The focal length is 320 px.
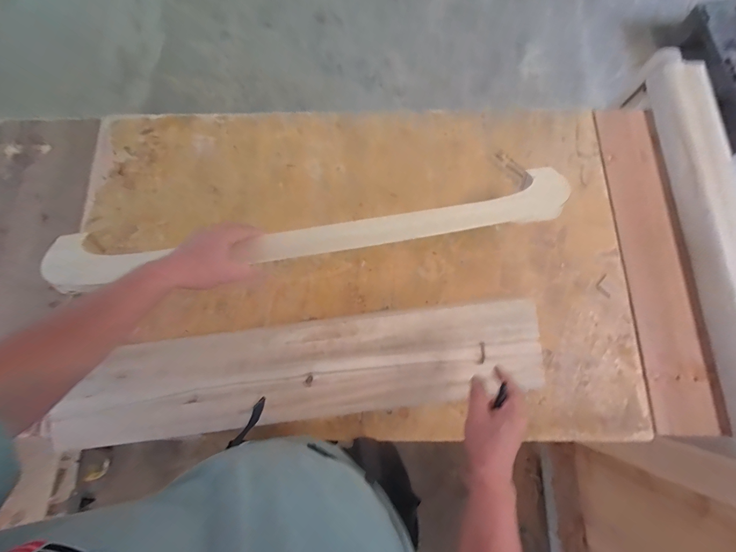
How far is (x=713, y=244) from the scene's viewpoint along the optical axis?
650 mm

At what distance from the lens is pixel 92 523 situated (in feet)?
0.823

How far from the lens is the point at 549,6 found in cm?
168.8

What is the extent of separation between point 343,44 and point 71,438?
1.939 metres

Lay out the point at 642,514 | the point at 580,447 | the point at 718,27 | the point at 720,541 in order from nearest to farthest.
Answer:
the point at 720,541 → the point at 642,514 → the point at 580,447 → the point at 718,27

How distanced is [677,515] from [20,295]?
165.2 cm

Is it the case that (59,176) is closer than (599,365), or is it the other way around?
(599,365)

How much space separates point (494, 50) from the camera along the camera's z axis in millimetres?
1633

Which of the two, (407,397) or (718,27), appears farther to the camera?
(718,27)

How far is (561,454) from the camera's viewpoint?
3.819 feet

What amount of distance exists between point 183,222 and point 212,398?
1.292 feet

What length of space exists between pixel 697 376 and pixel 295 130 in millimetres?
984

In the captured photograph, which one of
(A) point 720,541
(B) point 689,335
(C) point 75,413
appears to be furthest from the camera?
(A) point 720,541

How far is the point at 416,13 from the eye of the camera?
1.723 metres

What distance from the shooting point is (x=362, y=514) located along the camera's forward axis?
33.2 centimetres

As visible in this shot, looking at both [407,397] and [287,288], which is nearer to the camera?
[407,397]

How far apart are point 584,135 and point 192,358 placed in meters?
0.965

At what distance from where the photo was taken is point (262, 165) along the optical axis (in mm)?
744

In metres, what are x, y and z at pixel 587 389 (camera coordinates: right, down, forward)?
(0.430, 0.223, 0.621)

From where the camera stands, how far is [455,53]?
1643 mm

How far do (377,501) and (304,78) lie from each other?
1819mm

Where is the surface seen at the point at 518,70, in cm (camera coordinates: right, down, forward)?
(77.6, -105.9, 163.2)

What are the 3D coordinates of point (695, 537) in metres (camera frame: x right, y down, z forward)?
(0.802, 0.640, 0.774)
